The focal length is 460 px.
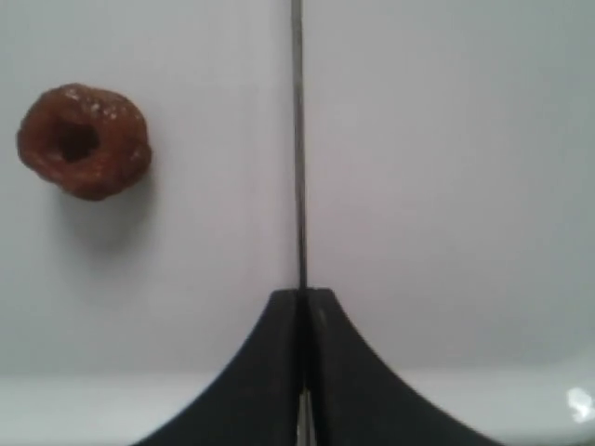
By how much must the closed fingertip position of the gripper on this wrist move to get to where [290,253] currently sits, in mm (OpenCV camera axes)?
(-3, -19, 0)

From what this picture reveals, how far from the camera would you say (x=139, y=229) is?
11.7cm

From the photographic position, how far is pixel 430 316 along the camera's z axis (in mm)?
126

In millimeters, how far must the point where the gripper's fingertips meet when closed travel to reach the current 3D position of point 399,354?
30

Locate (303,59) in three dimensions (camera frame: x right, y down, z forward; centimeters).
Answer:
(0.2, -3.4, 11.0)

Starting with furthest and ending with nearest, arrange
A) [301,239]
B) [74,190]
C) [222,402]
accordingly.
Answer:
[301,239], [74,190], [222,402]

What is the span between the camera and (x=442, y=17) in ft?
0.360

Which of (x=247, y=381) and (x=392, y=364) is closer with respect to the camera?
(x=247, y=381)

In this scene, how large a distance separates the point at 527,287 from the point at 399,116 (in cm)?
5.9

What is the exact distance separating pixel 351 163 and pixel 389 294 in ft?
0.122

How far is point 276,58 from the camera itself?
0.110 meters

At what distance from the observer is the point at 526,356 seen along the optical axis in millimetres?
130

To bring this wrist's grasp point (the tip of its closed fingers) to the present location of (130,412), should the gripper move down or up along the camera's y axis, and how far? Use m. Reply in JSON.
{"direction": "down", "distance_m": 0.025}

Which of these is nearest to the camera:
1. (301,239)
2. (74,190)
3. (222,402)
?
(222,402)

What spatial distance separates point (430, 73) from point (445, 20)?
0.012 metres

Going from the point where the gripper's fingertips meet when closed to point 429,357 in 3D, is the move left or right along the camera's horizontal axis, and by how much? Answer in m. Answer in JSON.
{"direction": "right", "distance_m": 0.036}

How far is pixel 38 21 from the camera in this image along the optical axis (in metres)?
0.106

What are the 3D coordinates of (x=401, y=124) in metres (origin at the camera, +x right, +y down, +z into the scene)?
(0.026, -0.020, 0.114)

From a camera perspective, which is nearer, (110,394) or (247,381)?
(247,381)

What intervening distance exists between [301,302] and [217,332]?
30 millimetres

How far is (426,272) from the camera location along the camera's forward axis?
0.123 meters

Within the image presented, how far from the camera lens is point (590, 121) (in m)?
0.117

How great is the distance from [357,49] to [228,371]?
77 mm

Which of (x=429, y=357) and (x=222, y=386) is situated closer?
(x=222, y=386)

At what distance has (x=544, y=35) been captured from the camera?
4.40 inches

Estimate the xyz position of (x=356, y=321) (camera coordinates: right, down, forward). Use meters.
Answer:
(0.017, 0.032, 0.125)

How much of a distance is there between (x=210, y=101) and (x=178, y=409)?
82mm
